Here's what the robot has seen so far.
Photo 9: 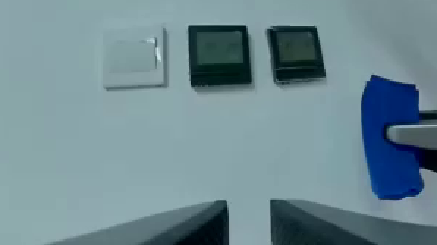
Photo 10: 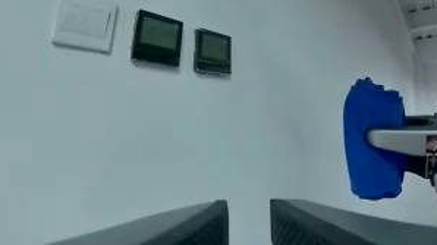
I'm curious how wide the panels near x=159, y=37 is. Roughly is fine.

3 inches

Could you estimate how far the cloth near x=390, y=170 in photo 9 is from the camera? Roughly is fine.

9 inches

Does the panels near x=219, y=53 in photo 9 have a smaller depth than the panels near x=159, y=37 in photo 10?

Yes

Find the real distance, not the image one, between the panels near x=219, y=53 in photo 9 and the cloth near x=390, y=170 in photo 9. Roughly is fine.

11 inches

